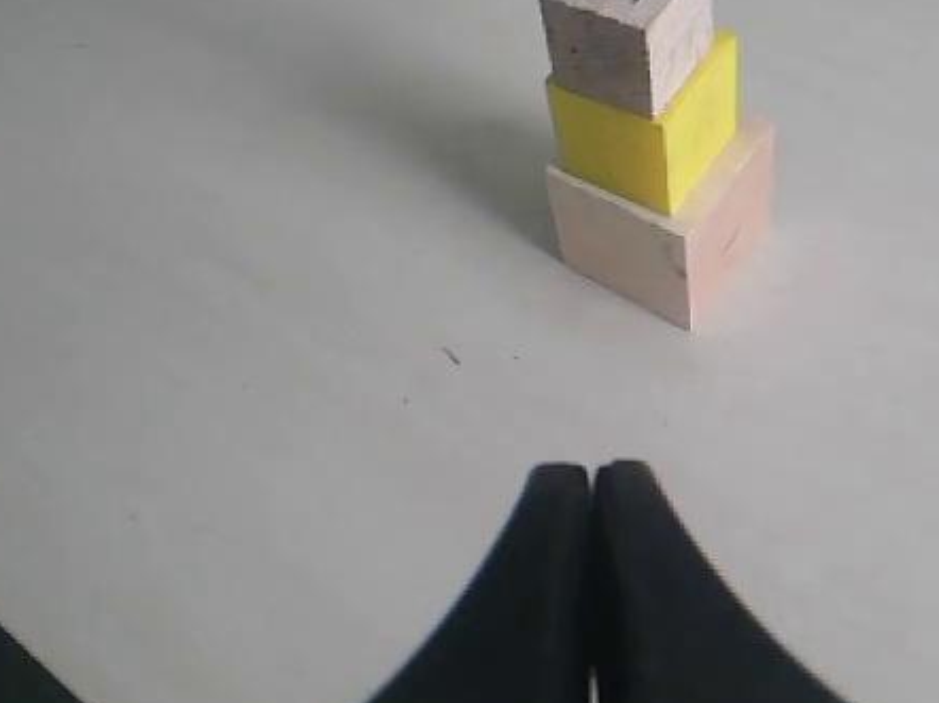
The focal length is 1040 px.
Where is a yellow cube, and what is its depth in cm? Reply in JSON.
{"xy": [646, 162], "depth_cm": 44.4}
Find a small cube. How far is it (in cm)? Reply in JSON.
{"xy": [627, 13], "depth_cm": 38.8}
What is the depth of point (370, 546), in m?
0.476
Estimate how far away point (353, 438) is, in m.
0.510
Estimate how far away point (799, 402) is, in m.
0.492
